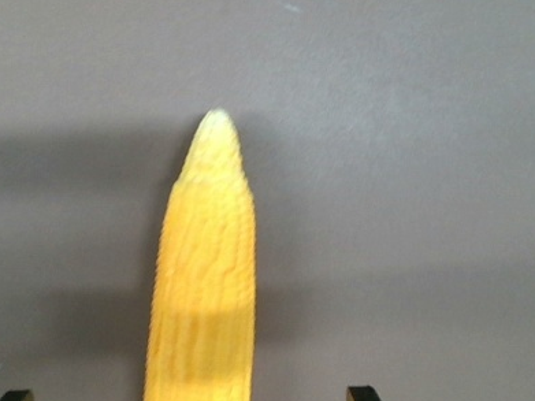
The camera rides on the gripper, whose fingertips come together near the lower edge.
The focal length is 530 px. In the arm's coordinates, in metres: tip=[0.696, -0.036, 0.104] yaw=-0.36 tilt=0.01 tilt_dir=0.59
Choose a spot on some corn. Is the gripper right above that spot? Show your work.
Corn: at (201, 335)
Going straight down, the gripper lands at: (200, 326)
Error right in the picture ≈ 0.000 m
Error up in the picture ≈ -0.004 m
Picture right, in the arm's axes = (cos(yaw), sin(yaw)) = (cos(-0.36), sin(-0.36)) = (0.936, -0.352)
Picture up, in the arm's axes = (-sin(yaw), cos(yaw)) = (0.352, 0.936)
Move = error right * picture right + error up * picture up = 0.000 * (0.936, -0.352) + (-0.004) * (0.352, 0.936) = (-0.001, -0.004) m
Target = tip + move = (0.696, -0.036) + (-0.001, -0.004) = (0.695, -0.040) m
Length of the move = sqrt((-0.001)^2 + (-0.004)^2) = 0.004 m
Lined up (within 0.02 m)? 0.004 < 0.02, so yes
